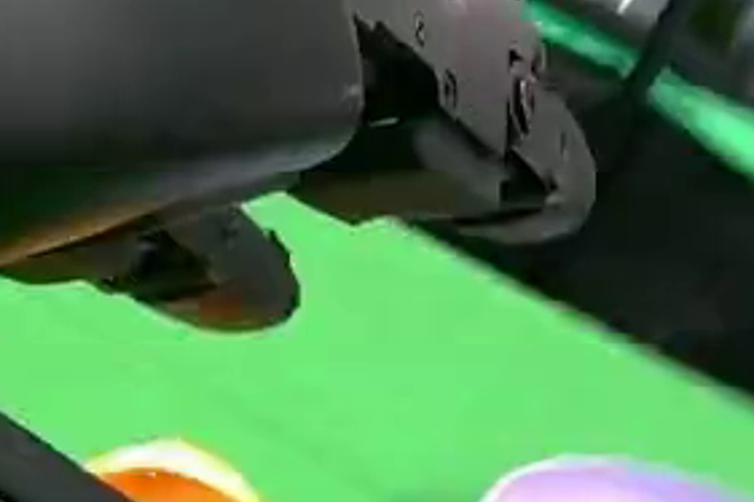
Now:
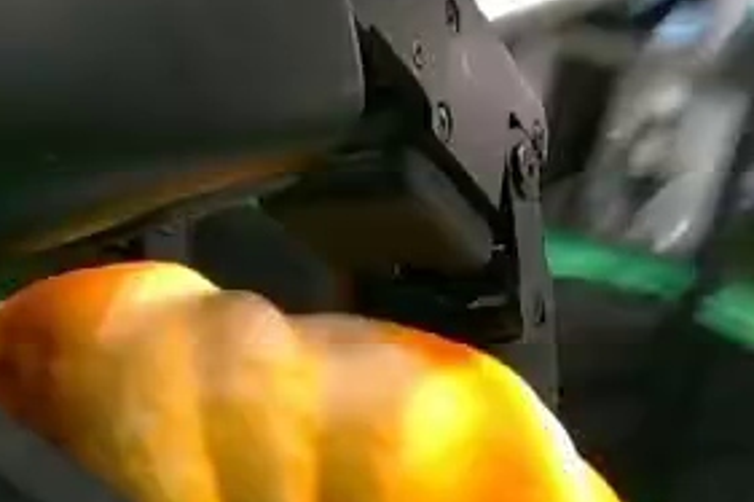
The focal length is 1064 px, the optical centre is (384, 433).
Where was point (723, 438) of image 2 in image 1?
[639, 217]
